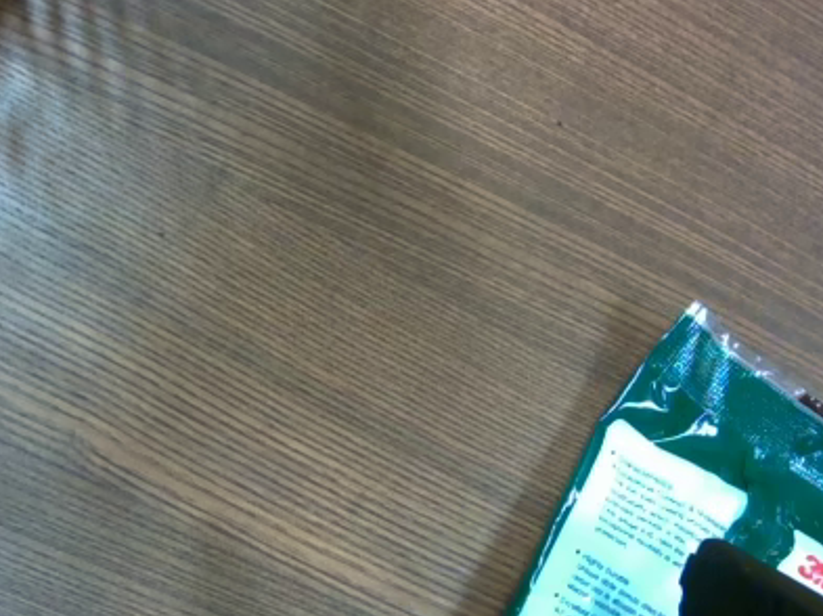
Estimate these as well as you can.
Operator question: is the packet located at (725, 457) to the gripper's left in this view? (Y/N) N
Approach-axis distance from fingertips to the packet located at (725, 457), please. around 0.118 metres
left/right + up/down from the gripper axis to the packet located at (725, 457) right 0.134 metres and down 0.063 metres
